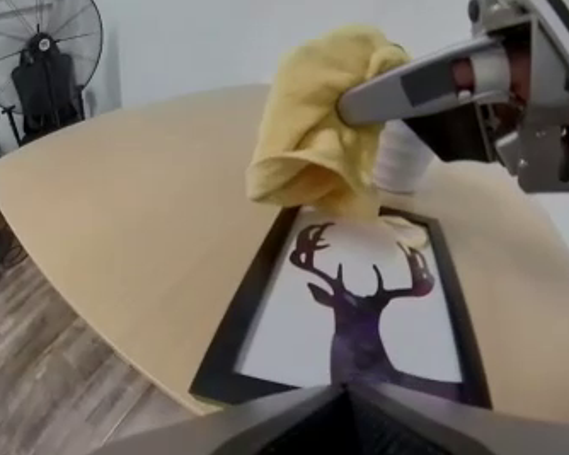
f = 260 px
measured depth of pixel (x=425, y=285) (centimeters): 16.1
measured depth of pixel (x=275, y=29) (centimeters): 93.0
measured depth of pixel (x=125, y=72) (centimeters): 149.2
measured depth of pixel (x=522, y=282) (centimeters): 17.7
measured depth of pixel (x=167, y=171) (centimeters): 31.3
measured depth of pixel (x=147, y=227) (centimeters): 21.9
